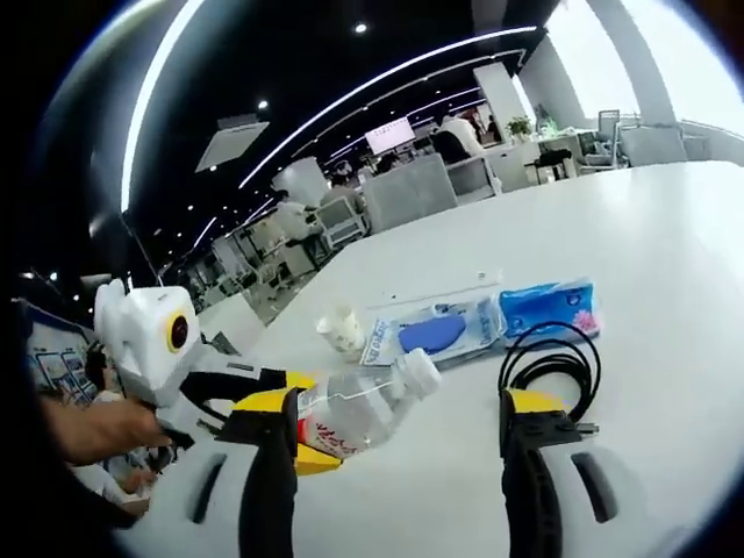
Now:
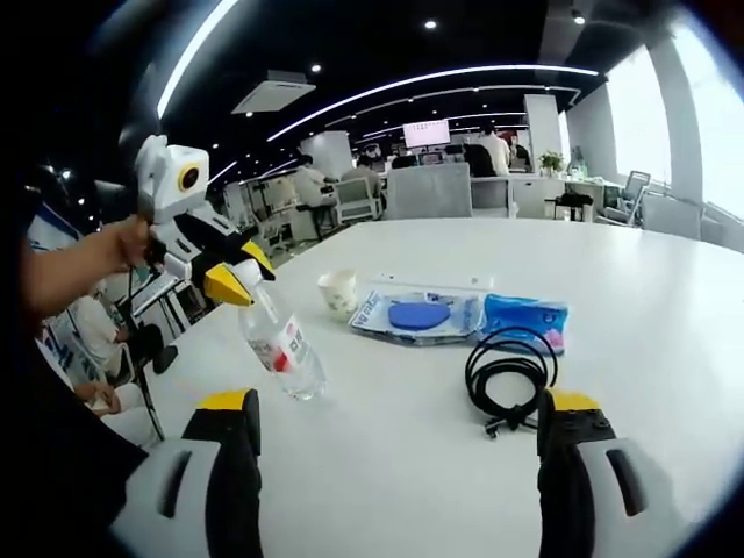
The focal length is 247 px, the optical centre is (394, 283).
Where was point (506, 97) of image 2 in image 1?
[456, 77]
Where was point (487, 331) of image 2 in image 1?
[512, 335]
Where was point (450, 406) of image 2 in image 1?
[491, 431]
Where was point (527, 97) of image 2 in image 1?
[476, 71]
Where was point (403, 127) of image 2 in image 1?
[366, 136]
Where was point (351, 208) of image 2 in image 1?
[339, 230]
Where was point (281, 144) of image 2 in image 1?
[254, 187]
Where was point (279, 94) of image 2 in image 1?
[236, 140]
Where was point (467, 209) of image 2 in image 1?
[452, 199]
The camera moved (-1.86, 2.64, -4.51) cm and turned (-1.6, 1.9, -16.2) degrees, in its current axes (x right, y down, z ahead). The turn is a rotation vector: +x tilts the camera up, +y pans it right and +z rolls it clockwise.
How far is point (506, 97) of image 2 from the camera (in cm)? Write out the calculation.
Match in image 1: (456, 77)
Lens distortion: too large to triangulate
Depth by eye ~ 398.2 cm
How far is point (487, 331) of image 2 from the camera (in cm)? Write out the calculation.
Match in image 1: (512, 335)
Lens distortion: too large to triangulate
Depth by eye ~ 34.5 cm
